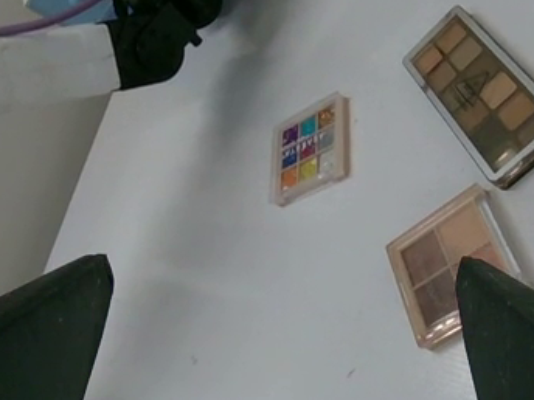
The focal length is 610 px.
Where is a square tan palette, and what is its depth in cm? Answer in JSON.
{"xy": [509, 124], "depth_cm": 33.6}
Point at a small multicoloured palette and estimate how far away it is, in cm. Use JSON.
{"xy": [309, 140], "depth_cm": 46.5}
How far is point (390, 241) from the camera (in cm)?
37.5
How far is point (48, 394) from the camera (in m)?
0.118
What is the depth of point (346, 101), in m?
0.457
